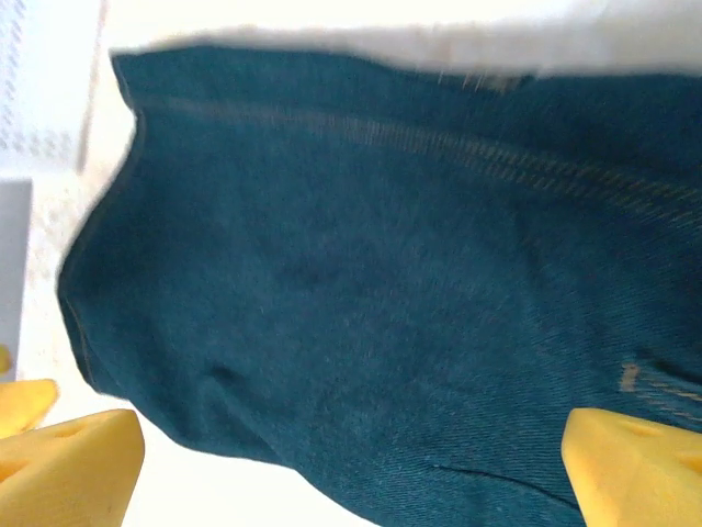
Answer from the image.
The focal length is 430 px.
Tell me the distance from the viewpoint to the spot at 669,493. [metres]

approximately 0.065 metres

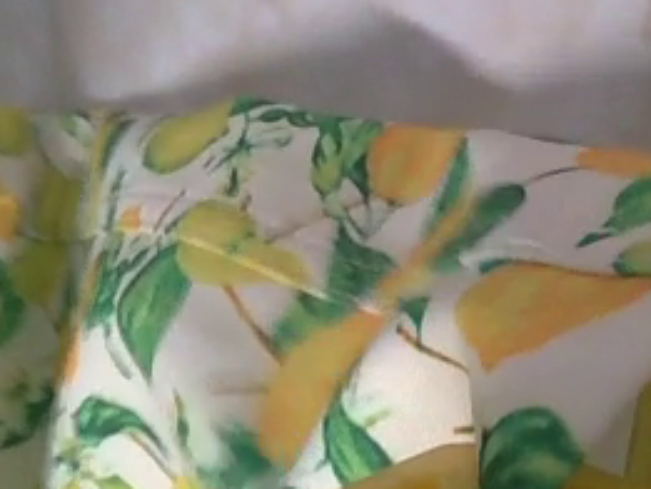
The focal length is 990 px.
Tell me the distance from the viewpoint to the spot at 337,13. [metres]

approximately 0.198 metres

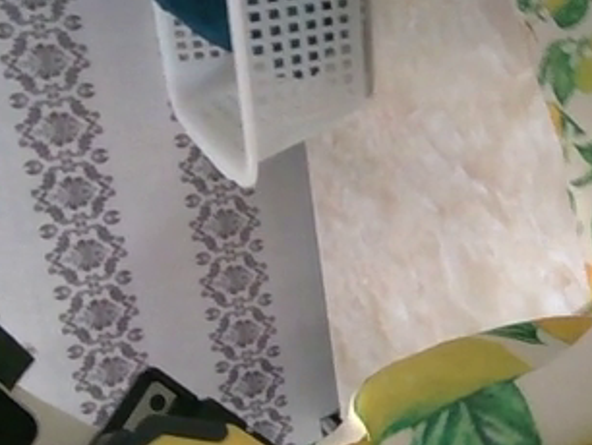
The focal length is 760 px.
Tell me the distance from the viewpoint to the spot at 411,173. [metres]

approximately 0.521 metres

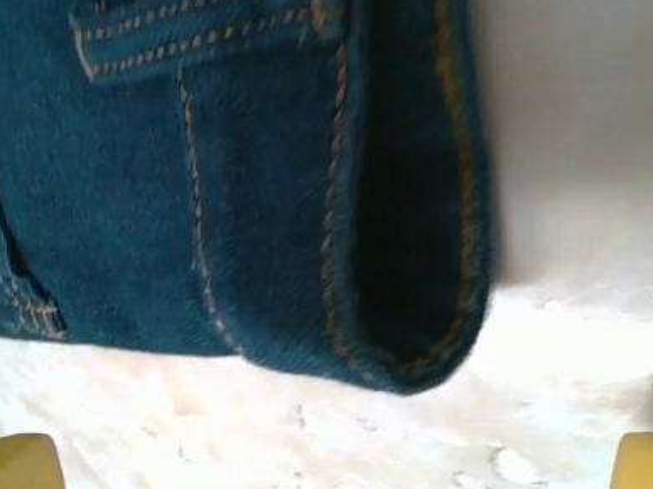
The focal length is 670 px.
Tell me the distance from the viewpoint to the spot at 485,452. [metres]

approximately 0.120 metres

